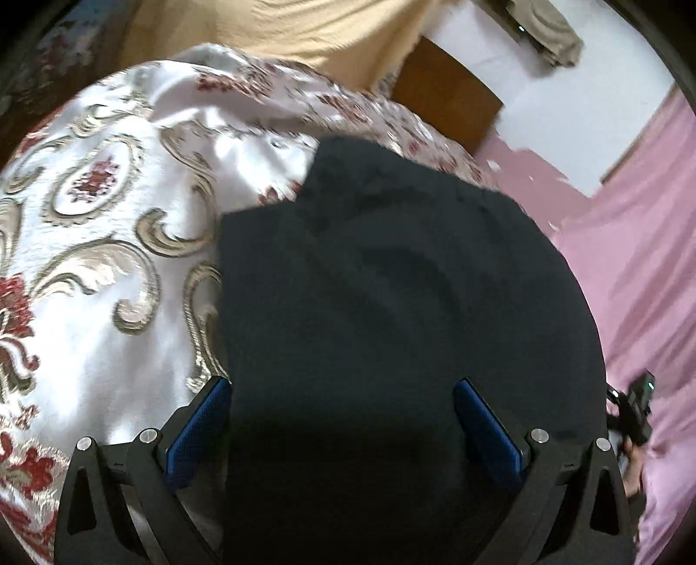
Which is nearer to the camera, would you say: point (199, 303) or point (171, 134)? Point (199, 303).
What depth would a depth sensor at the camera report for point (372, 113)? 73.1 centimeters.
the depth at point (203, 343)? 10.1 centimeters.
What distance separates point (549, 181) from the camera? 94.3 centimeters.
